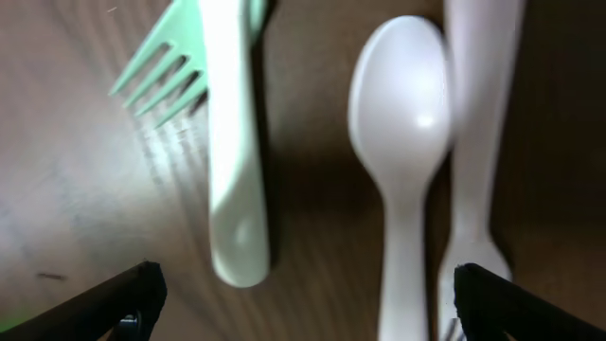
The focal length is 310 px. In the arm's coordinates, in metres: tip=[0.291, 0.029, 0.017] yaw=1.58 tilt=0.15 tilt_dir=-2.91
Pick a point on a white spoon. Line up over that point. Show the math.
White spoon: pixel (399, 103)
Where the gripper would land: (305, 232)
Offset right in the picture ≈ 0.030 m
Offset up in the picture ≈ 0.052 m
Picture right, in the arm's axes = (cos(yaw), sin(yaw)) = (cos(1.58), sin(1.58)) = (-0.009, 1.000)
Picture up, in the arm's axes = (-sin(yaw), cos(yaw)) = (-1.000, -0.009)
Move = offset right × picture right + offset up × picture up = 0.030 × (-0.009, 1.000) + 0.052 × (-1.000, -0.009) = (-0.052, 0.030) m
New position = tip + move = (0.291, 0.029) + (-0.052, 0.030) = (0.239, 0.059) m
Distance to move = √((-0.052)² + 0.030²) = 0.060 m
Lined up before moving (within 0.02 m)? 0.060 ≥ 0.02, so no
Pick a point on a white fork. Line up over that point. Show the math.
White fork: pixel (483, 20)
Where the gripper would land: (305, 232)
Offset right in the picture ≈ 0.055 m
Offset up in the picture ≈ 0.077 m
Picture right, in the arm's axes = (cos(yaw), sin(yaw)) = (cos(1.58), sin(1.58)) = (-0.009, 1.000)
Picture up, in the arm's axes = (-sin(yaw), cos(yaw)) = (-1.000, -0.009)
Move = offset right × picture right + offset up × picture up = 0.055 × (-0.009, 1.000) + 0.077 × (-1.000, -0.009) = (-0.077, 0.054) m
New position = tip + move = (0.291, 0.029) + (-0.077, 0.054) = (0.214, 0.083) m
Distance to move = √((-0.077)² + 0.054²) = 0.094 m
Lined up before moving (within 0.02 m)? 0.094 ≥ 0.02, so no
